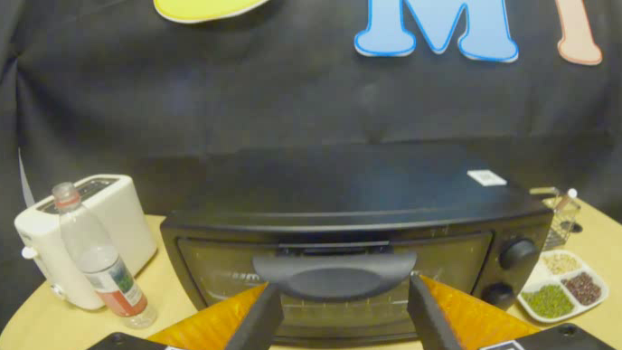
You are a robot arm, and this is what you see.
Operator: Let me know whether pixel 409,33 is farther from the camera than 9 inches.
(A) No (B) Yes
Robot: B
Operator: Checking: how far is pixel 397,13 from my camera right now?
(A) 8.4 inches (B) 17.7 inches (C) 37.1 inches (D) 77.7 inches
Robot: B
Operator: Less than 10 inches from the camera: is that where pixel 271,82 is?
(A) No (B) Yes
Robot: A
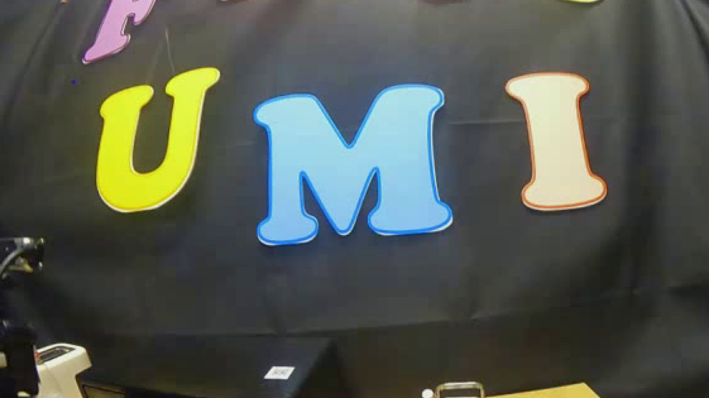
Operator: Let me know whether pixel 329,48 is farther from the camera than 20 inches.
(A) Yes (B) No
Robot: A
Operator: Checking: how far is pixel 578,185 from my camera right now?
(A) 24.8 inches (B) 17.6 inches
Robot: A
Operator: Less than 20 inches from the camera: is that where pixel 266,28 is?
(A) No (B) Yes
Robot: A
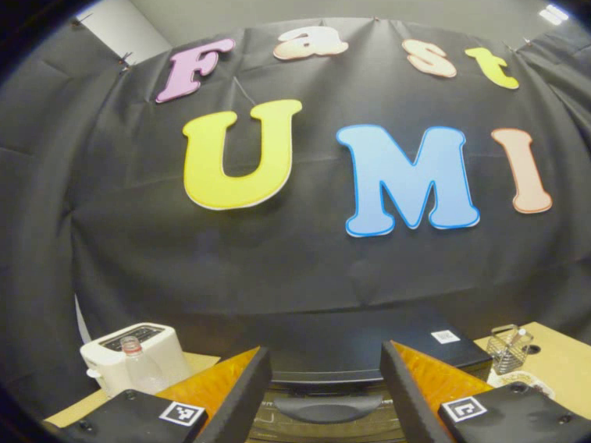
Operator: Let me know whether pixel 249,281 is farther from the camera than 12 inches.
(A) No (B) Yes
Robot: B
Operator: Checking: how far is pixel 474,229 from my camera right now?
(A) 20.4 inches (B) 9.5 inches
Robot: A
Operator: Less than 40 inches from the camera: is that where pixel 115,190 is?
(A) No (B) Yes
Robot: B
